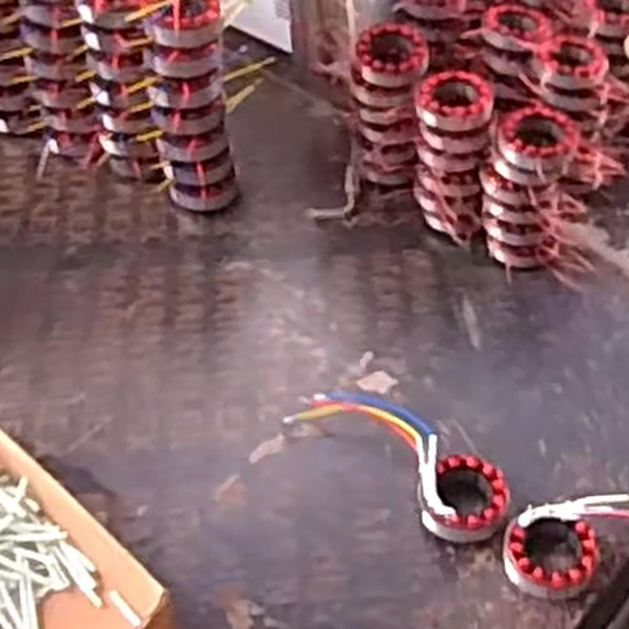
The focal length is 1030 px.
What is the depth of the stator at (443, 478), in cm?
106.2
